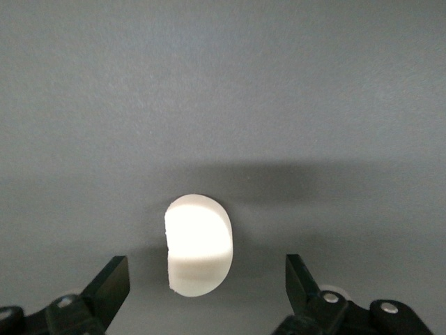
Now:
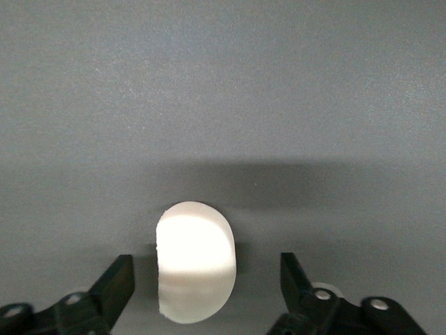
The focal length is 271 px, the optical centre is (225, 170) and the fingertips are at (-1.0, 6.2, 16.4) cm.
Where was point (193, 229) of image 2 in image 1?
[196, 217]
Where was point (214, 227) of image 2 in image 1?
[214, 216]
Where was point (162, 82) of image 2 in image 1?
[165, 93]
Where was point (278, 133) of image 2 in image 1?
[266, 133]
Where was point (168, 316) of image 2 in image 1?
[177, 291]
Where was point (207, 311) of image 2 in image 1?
[209, 287]
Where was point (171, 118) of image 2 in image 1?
[174, 123]
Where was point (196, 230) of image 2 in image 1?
[198, 218]
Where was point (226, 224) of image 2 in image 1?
[224, 213]
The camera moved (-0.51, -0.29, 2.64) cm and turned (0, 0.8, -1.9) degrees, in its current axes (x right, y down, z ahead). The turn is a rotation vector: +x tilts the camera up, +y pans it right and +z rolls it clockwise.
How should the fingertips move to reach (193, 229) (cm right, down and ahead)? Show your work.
Same point in image 1: (196, 217)
Lens distortion: small
With the camera's turn undone = (196, 217) rotated by (0, -0.8, 1.9) degrees = (191, 216)
Shift in y = 216 - 229 = -13 px
Pixels from centre = 216 - 170 = 46 px
Depth = (focal length * move down - pixels from centre * move ahead) / shift = (271 * (-0.29) - 46 * 2.64) / (-13) = (-78.59 - 121.44) / (-13) = -200.03 / (-13) = 15.4 cm
Right of the camera = (x - centre x) * depth / focal length = (193 - 225) * 15.4 / 271 = -1.8 cm
Down from the camera = (y - centre y) * depth / focal length = (229 - 170) * 15.4 / 271 = 3.4 cm
From the fingertips = (right, down, depth) - fingertips = (-1.8, 3.4, 15.4) - (-1.0, 6.2, 16.4) = (-0.8, -2.8, -1.0) cm
Would closing now pinch that exact spot? no
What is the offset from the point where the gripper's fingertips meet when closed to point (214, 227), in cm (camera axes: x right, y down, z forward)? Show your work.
Same point in image 1: (214, 216)
Lens distortion: small, but there's too little parallax to triangulate reliably
Depth by eye ≈ 15.1 cm
Right of the camera = (x - centre x) * depth / focal length = (214 - 225) * 15.1 / 271 = -0.6 cm
Down from the camera = (y - centre y) * depth / focal length = (227 - 170) * 15.1 / 271 = 3.2 cm
From the fingertips = (right, down, depth) - fingertips = (-0.6, 3.2, 15.1) - (-1.0, 6.2, 16.4) = (0.4, -3.0, -1.3) cm
Would closing now pinch that exact spot? no
